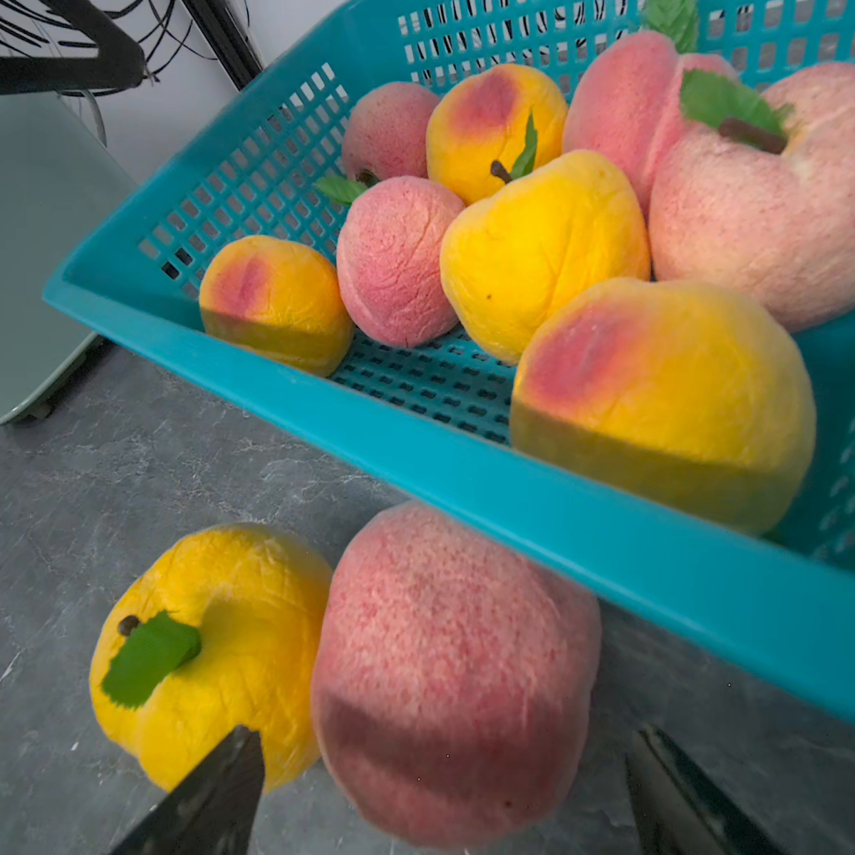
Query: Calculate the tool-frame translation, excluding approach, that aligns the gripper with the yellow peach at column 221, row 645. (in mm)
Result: You'd move 63 millimeters left and 22 millimeters down.
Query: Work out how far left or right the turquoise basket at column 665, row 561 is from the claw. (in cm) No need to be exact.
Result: Close to 3 centimeters right.
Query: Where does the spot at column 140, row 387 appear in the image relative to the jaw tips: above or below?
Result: The spot at column 140, row 387 appears above the jaw tips in the image.
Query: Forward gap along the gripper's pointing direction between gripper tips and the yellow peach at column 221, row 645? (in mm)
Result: Approx. 30 millimeters.
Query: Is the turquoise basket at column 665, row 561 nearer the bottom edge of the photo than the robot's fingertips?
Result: No.
